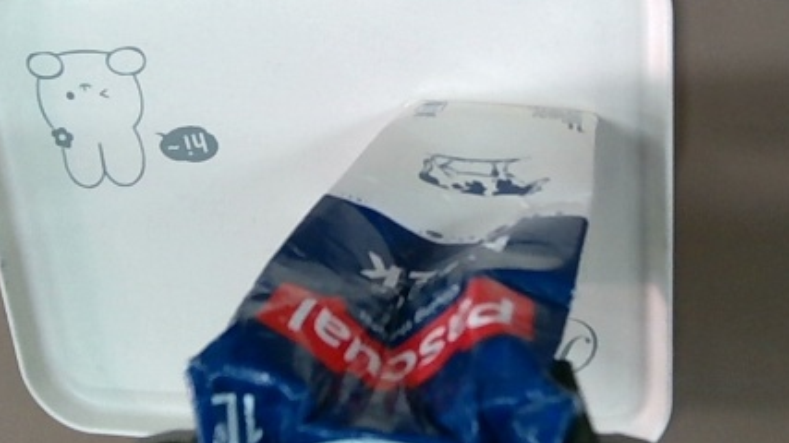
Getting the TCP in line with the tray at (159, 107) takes 12.0 centimeters to the left and 5.5 centimeters up.
